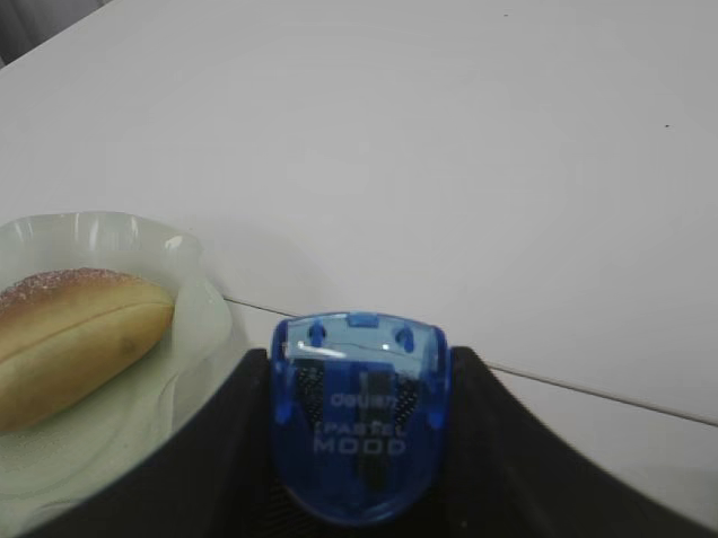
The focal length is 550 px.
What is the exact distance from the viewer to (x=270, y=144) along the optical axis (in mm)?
482

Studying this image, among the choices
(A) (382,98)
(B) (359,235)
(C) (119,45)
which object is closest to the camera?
(B) (359,235)

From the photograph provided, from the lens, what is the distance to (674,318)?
30.4 centimetres

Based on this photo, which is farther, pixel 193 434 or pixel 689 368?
pixel 689 368

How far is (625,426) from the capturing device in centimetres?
26.6

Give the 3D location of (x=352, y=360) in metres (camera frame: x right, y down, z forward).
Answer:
(-0.001, 0.018, 0.109)

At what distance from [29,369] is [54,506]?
6.7 cm

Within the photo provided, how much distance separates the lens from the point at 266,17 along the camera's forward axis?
0.698 metres

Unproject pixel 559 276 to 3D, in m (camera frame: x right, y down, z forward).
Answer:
(0.121, 0.005, 0.335)

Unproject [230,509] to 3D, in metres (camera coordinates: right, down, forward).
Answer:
(-0.017, 0.033, 0.077)

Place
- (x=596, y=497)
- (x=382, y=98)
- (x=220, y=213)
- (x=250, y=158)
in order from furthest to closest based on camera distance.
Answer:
(x=382, y=98) → (x=250, y=158) → (x=220, y=213) → (x=596, y=497)

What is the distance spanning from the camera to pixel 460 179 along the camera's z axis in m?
0.413

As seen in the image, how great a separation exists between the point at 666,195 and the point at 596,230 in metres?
0.061

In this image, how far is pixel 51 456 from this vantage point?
0.291 m

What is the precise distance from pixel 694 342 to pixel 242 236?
287 millimetres

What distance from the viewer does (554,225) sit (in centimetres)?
36.7

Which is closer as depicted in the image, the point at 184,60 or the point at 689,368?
the point at 689,368

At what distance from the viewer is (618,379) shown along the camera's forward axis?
0.283 m

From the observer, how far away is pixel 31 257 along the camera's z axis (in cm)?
34.9

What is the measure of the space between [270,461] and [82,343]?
0.712 feet

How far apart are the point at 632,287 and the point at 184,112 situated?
43.2cm

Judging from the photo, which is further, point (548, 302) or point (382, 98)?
point (382, 98)

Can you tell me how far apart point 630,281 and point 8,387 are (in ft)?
1.095
